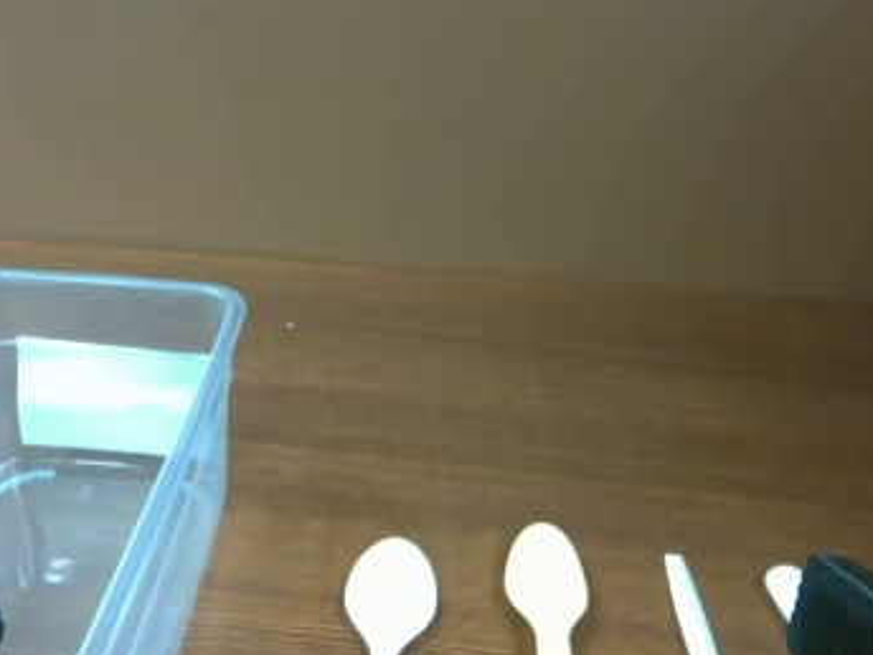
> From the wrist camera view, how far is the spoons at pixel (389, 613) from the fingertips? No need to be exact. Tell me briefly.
10 inches away.
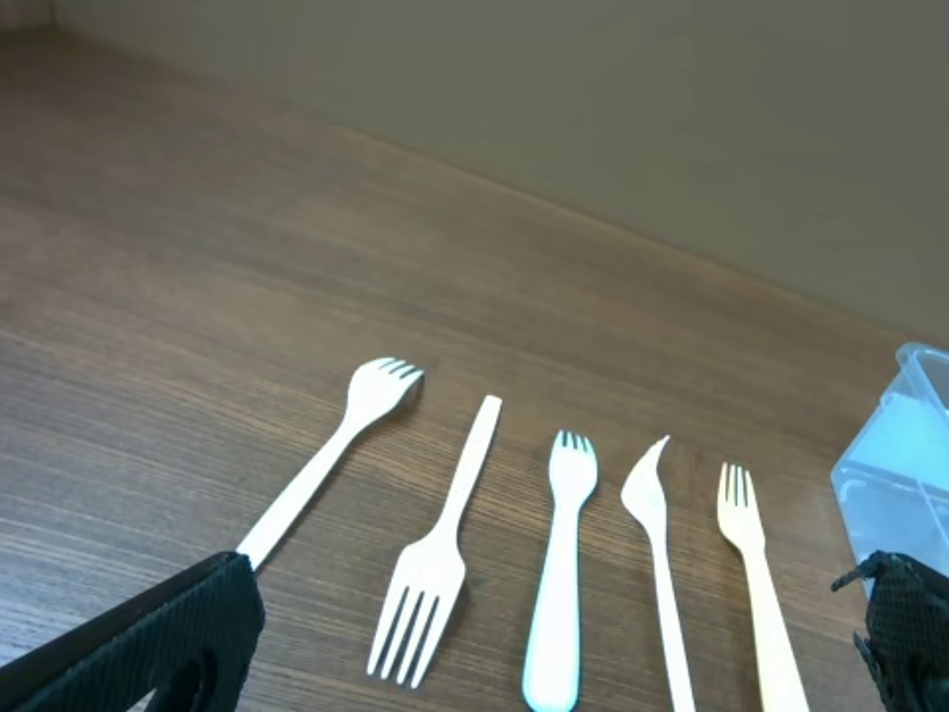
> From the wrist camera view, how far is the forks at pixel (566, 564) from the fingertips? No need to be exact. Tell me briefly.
8 inches away.
